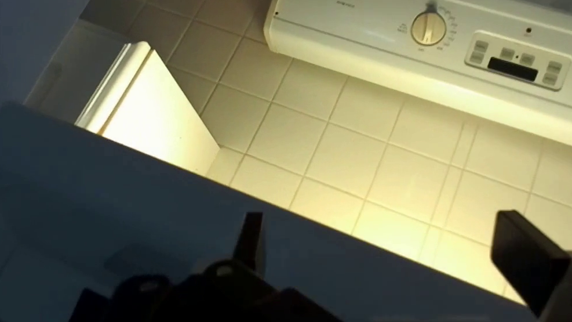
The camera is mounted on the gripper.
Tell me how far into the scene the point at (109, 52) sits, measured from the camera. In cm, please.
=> 46.4 centimetres.
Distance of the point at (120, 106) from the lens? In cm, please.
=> 46.6 centimetres.
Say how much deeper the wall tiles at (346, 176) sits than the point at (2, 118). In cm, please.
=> 51.4 centimetres.
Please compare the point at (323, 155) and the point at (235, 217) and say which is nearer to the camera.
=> The point at (235, 217).
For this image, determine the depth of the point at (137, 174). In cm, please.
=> 23.8 centimetres.
